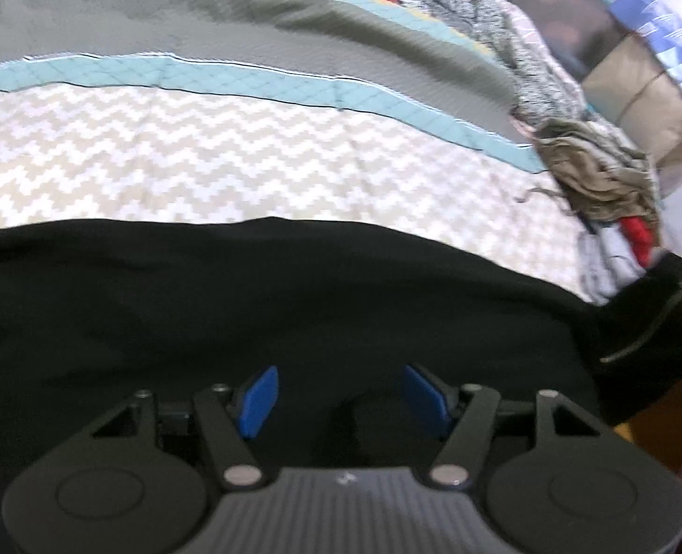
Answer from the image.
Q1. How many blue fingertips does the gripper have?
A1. The gripper has two blue fingertips.

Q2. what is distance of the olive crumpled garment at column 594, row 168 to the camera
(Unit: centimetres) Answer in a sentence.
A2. It's 47 cm away.

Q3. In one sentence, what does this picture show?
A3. A gripper is positioned over black fabric lying on a patterned cloth, with a pile of assorted fabrics off to the right.

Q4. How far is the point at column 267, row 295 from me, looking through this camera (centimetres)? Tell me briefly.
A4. 20 cm, roughly.

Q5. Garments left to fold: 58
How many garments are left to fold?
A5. There are 58 garments left to fold.

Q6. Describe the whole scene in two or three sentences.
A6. A large piece of black fabric is spread across a surface covered with a beige and white zigzag-patterned cloth that has a light blue and grey border. Piles of folded or crumpled fabric sit toward the upper right. A dark gripper reaches in from the bottom of the view.

